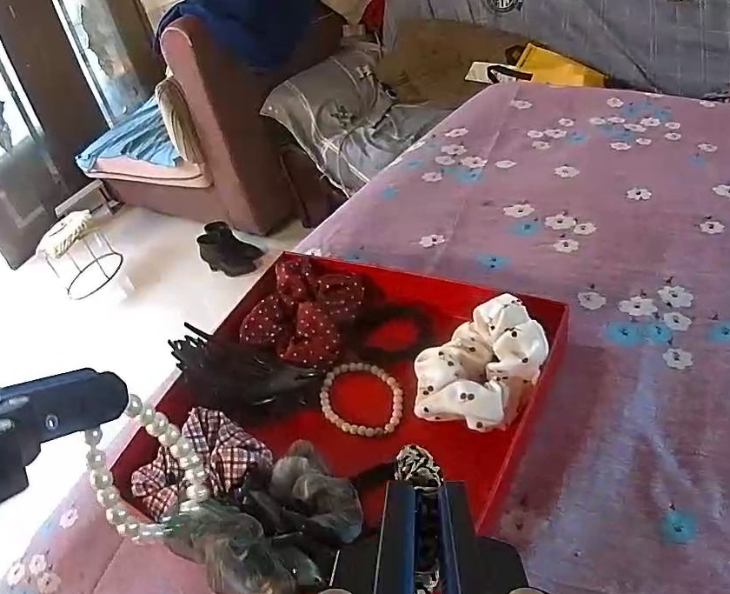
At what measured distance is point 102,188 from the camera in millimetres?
2831

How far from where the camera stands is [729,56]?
1119mm

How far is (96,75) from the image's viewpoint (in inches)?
120.19

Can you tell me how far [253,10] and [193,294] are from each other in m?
1.056

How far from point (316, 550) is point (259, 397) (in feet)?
0.417

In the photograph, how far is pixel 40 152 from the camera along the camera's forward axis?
2908mm

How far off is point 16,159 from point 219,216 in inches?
71.48

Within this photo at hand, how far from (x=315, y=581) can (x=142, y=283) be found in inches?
85.41

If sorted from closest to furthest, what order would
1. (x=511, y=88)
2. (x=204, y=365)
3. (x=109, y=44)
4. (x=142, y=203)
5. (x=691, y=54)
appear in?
(x=204, y=365) → (x=511, y=88) → (x=691, y=54) → (x=142, y=203) → (x=109, y=44)

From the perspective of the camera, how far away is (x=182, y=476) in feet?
0.985

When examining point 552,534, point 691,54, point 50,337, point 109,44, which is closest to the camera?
point 552,534

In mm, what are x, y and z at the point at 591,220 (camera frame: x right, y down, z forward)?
(195, -70, 433)

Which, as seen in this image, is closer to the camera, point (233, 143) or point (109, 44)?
point (233, 143)

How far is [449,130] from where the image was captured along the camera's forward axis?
0.622 m

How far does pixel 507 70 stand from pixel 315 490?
151.7cm

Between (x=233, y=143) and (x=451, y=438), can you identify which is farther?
(x=233, y=143)

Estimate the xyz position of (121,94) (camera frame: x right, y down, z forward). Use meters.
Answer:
(-1.690, -1.420, 3.229)

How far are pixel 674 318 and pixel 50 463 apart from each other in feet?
5.970

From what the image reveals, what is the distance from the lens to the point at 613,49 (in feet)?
4.398

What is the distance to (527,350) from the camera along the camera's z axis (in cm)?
28.8

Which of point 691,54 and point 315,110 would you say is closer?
point 691,54

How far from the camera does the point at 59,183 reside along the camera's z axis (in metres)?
3.071

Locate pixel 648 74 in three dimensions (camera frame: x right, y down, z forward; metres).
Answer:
(0.798, -0.673, 1.299)
